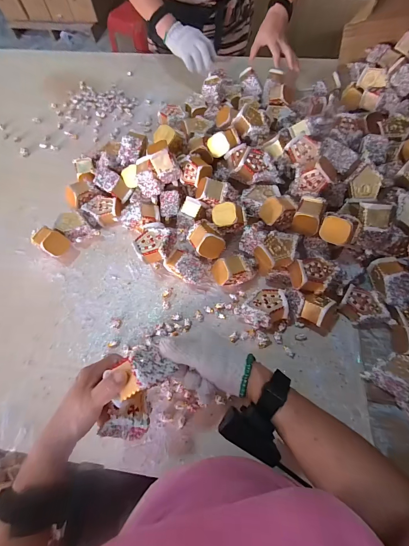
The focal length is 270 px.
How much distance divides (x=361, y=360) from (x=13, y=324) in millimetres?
742

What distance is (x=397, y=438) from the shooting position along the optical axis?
19.62 inches

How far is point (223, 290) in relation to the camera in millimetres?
612

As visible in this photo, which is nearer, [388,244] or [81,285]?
[388,244]

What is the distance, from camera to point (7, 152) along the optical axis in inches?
33.13

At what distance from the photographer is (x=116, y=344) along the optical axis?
1.906 ft

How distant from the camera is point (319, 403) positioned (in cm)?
52.9

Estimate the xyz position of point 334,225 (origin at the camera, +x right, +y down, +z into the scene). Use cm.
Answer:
(24.5, -9.1, 50.5)

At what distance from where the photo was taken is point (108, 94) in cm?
93.1

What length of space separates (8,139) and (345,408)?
119.0 centimetres

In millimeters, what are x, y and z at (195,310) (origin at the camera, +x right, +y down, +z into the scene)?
(-19, 79, 599)

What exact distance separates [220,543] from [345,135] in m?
0.752

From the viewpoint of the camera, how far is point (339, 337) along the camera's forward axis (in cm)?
57.9

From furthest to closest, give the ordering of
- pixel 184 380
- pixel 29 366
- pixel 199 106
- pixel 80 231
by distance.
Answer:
pixel 199 106 > pixel 80 231 > pixel 29 366 > pixel 184 380

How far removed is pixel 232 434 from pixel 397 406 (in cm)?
37.4

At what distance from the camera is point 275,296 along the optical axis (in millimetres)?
549

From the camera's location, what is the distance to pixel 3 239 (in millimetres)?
700

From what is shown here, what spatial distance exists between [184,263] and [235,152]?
29.1 centimetres

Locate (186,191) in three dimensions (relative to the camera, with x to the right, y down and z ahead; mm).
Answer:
(-46, -206, 679)

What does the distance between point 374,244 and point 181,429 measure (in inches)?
20.02

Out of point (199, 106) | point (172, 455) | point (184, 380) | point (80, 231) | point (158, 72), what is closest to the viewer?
point (184, 380)

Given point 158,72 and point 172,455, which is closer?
point 172,455

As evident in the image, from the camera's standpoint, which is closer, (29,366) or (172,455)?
(172,455)
